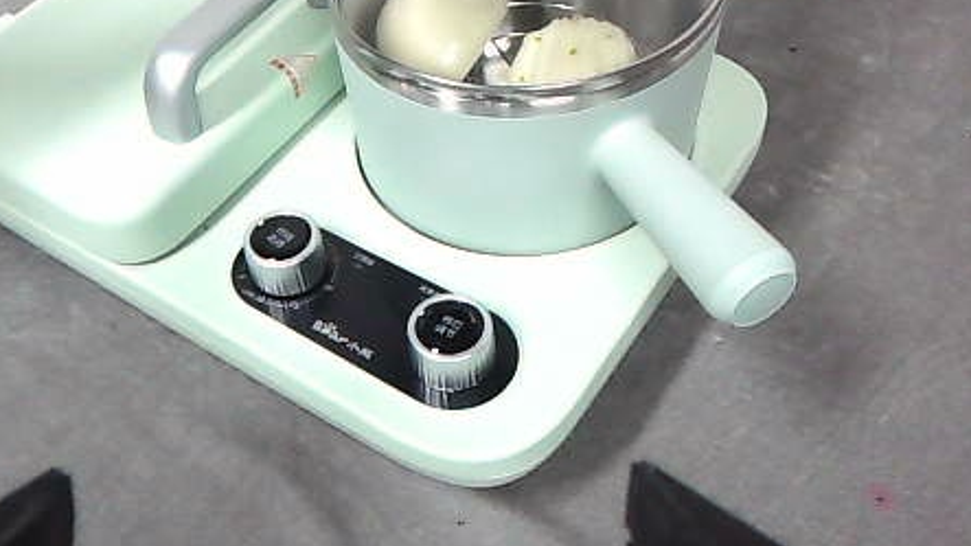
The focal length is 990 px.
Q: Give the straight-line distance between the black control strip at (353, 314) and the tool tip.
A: 28.2cm
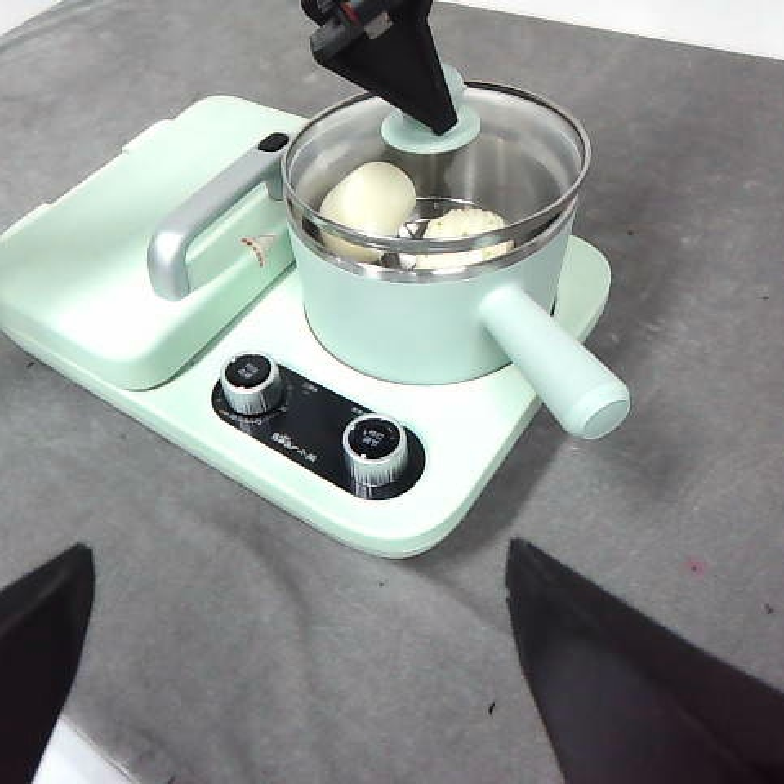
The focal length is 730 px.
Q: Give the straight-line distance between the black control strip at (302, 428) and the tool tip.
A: 28.2cm
